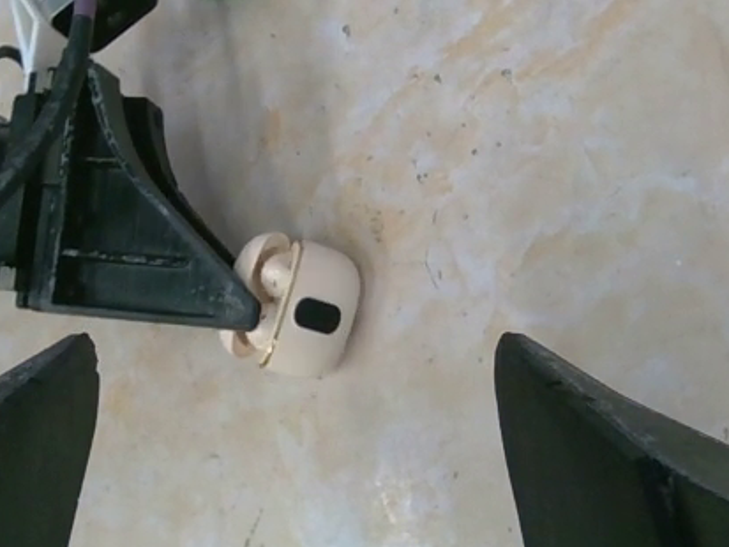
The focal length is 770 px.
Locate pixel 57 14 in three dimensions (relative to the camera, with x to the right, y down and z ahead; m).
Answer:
(-0.125, -0.105, 0.298)

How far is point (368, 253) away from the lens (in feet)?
1.052

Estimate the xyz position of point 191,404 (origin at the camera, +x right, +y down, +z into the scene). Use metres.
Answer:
(-0.083, 0.062, 0.362)

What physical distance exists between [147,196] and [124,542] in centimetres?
18.4

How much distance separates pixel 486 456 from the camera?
28.1 cm

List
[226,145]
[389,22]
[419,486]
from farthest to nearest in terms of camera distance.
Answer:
1. [226,145]
2. [389,22]
3. [419,486]

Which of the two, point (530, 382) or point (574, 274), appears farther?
point (574, 274)

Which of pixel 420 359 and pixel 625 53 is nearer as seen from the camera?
pixel 625 53

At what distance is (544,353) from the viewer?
0.439 ft

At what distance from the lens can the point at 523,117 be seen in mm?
291

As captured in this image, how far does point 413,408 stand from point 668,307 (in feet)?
0.328

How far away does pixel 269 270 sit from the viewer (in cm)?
30.3

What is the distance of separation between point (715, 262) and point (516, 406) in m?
0.143

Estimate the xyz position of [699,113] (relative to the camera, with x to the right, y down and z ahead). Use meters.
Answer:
(0.111, -0.053, 0.257)

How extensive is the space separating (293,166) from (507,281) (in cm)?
11.8

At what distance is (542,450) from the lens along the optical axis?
0.122 metres

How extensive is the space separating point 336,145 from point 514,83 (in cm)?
8.3

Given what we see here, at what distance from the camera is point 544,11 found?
0.292 m

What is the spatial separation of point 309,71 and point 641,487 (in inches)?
11.60

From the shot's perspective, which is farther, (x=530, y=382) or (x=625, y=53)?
(x=625, y=53)

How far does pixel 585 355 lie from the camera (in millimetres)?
267

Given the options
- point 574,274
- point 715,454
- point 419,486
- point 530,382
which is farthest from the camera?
point 419,486

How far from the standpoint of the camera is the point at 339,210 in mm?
331
